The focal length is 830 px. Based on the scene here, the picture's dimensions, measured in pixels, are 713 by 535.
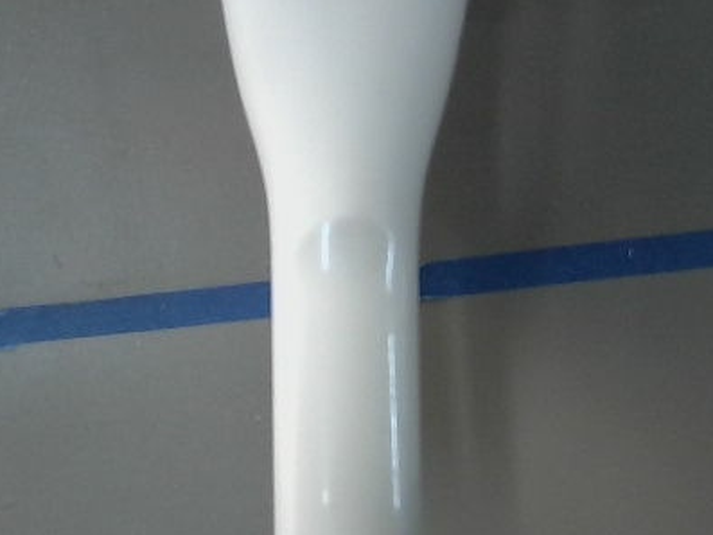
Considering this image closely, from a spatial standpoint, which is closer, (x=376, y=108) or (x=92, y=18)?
(x=376, y=108)

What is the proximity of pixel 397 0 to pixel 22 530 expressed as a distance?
174 mm

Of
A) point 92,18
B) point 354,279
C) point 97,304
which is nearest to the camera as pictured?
point 354,279

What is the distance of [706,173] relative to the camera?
0.688 feet

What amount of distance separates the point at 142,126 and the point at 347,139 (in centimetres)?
7.0

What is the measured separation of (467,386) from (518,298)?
0.027 metres

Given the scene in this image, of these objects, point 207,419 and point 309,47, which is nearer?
point 309,47

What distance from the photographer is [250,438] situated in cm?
22.0

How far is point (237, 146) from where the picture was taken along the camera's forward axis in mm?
196

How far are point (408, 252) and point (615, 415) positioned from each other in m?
0.108

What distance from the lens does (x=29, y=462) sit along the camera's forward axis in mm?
215

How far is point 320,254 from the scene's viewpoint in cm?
14.3

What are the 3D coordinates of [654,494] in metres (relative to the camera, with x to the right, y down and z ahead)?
(0.082, 0.063, 0.236)

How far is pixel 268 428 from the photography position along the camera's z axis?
0.719ft

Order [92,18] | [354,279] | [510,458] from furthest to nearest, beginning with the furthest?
[510,458], [92,18], [354,279]

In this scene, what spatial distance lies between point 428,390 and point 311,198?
9.1cm

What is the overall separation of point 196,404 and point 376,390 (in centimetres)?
9.0

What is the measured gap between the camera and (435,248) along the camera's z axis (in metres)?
0.209

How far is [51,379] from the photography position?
0.686ft

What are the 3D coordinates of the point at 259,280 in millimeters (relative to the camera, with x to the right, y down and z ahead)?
(-24, 3, 207)

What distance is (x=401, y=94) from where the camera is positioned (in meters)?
0.144

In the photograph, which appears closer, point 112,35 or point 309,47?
point 309,47

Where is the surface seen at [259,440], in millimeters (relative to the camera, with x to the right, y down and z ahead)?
(-26, 46, 220)
